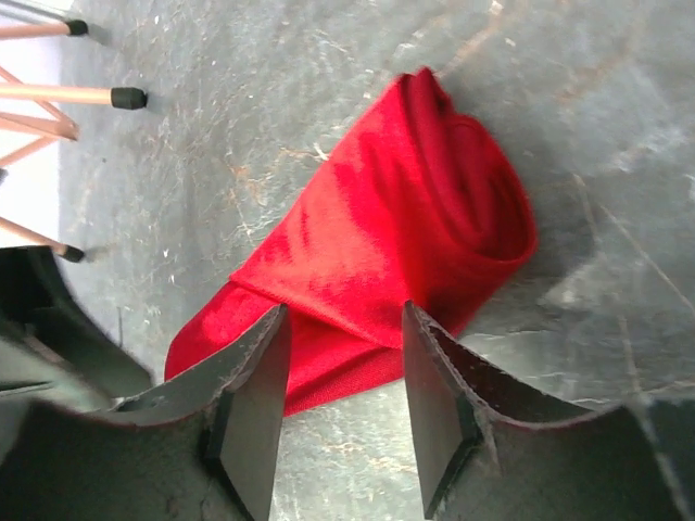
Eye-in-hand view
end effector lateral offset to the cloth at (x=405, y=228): Right 0.018 meters.
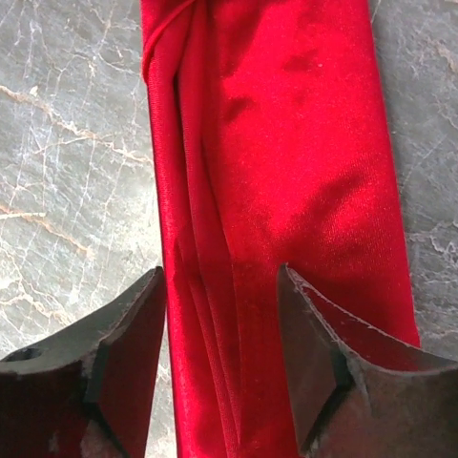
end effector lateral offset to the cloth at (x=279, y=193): Right 0.021 meters.
